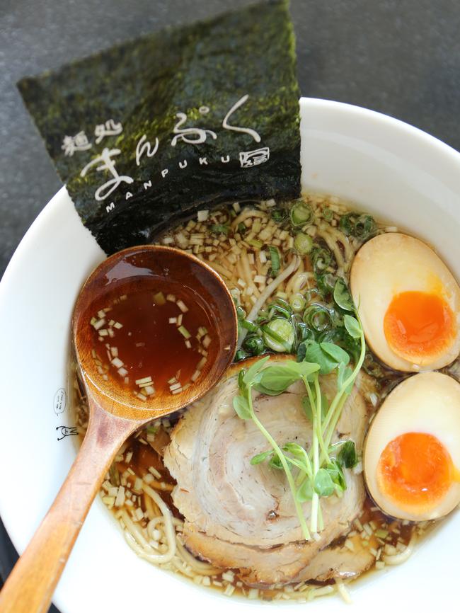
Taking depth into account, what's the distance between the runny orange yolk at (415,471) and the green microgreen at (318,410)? 2.0 inches
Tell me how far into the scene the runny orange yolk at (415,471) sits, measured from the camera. 14.9 inches
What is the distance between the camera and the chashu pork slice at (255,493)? 15.1 inches
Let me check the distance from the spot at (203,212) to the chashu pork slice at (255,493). 4.7 inches
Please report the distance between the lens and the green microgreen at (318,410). 14.4 inches
